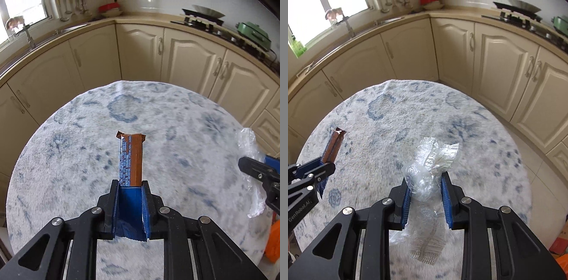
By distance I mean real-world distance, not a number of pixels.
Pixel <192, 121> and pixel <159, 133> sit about 6.6 cm from each other.
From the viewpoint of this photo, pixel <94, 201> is 14.3 cm away.
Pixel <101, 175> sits 16.1 cm from the camera.
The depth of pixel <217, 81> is 71.3 cm.
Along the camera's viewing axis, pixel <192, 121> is 21.5 cm out.
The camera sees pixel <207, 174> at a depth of 16.6 cm.
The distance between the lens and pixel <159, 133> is 20.0 cm.
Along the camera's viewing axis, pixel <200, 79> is 78.8 cm out.
